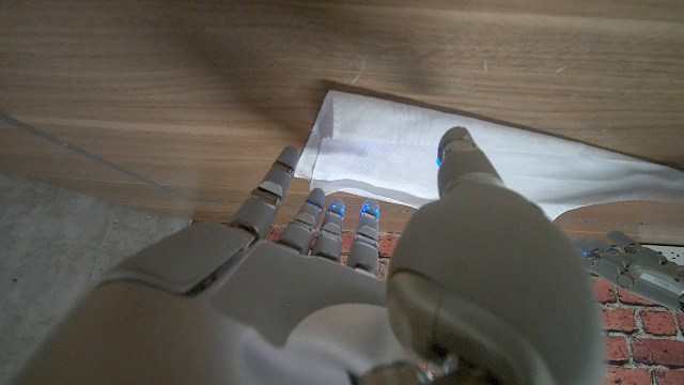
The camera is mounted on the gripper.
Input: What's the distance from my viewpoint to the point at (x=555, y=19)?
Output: It's about 10.4 centimetres away.
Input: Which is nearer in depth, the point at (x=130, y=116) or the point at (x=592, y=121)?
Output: The point at (x=592, y=121) is closest.
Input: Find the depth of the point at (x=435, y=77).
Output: It's about 13.9 centimetres away.
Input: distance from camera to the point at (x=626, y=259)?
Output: The depth is 27.3 centimetres.
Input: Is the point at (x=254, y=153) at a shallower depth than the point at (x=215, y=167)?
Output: Yes
